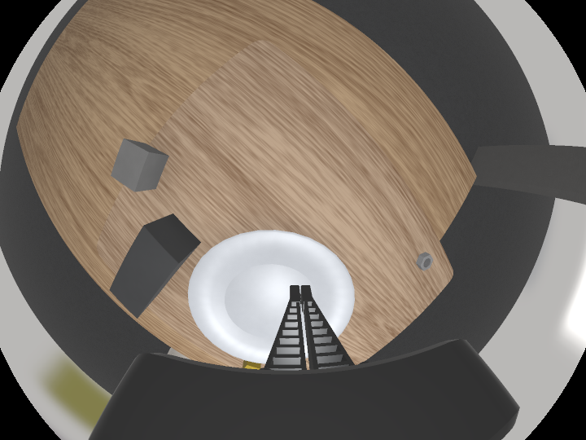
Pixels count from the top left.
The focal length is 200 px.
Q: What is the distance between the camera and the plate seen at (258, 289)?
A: around 0.258 meters
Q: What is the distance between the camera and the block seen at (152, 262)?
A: around 0.170 meters
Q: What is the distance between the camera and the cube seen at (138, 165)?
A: around 0.169 meters
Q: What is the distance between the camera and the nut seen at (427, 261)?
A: around 0.276 meters
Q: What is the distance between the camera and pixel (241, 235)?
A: around 0.224 meters
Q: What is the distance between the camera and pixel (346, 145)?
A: around 0.234 meters
